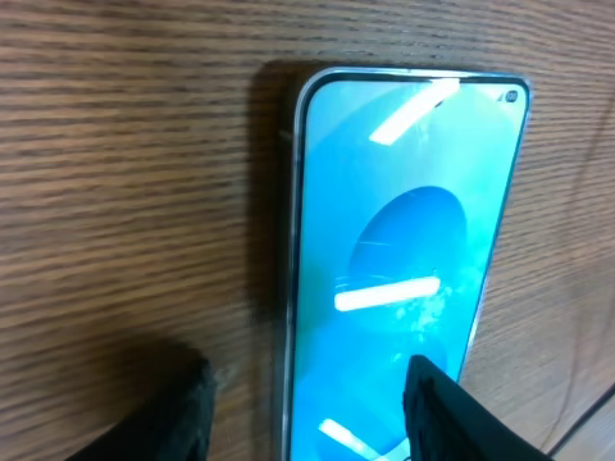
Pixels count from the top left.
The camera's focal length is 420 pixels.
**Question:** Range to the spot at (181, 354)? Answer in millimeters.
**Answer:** 92 mm.

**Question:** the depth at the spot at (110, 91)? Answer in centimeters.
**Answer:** 6.7 cm.

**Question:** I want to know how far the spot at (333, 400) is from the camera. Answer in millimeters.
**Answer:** 114 mm.

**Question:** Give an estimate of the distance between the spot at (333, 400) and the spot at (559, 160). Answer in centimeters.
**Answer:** 11.2 cm.

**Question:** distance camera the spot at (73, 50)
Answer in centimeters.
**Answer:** 6.2 cm.

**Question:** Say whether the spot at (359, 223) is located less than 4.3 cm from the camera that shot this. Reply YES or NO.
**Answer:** NO.

